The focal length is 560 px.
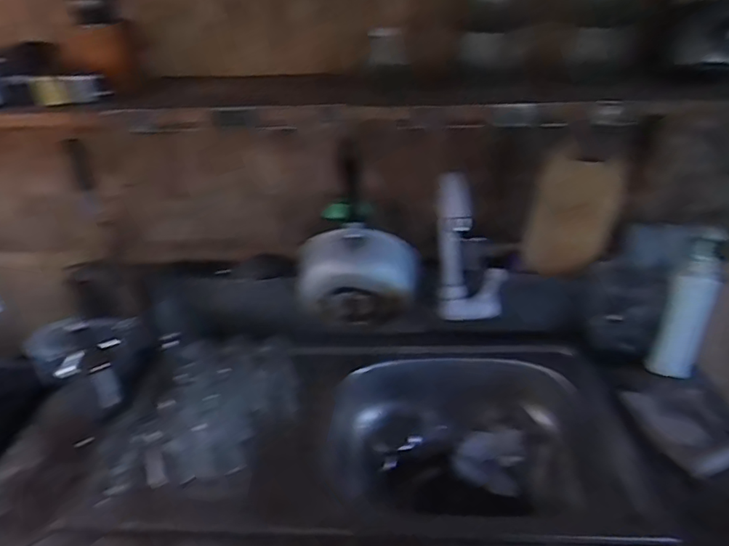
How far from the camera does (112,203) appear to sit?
1.056m

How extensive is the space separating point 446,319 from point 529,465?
0.266m

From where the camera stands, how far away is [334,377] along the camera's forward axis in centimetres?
93.6

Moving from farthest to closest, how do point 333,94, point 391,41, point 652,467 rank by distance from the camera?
point 333,94 → point 391,41 → point 652,467

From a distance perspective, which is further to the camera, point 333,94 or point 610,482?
point 333,94

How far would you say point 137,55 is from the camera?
971 millimetres

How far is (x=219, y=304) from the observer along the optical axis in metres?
0.982

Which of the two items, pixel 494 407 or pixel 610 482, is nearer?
pixel 610 482

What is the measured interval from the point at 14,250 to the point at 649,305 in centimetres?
117.9

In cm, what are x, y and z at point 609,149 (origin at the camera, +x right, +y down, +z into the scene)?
(38.3, -19.3, 89.5)

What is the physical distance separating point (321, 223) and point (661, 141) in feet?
1.785

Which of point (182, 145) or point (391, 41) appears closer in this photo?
point (391, 41)

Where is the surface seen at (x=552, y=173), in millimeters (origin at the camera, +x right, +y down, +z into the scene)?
(284, -150, 859)

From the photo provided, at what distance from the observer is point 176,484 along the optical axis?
0.737 meters

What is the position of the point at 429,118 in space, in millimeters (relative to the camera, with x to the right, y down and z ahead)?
(102, -243, 897)

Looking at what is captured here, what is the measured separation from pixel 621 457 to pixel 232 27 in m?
0.869

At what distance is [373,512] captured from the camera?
68.8cm

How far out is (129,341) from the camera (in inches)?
37.80

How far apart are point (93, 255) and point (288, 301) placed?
45.3cm

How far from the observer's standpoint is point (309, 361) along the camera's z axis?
3.086 feet

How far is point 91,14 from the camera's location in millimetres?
872

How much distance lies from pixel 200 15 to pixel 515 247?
0.645m

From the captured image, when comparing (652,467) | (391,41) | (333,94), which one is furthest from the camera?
(333,94)
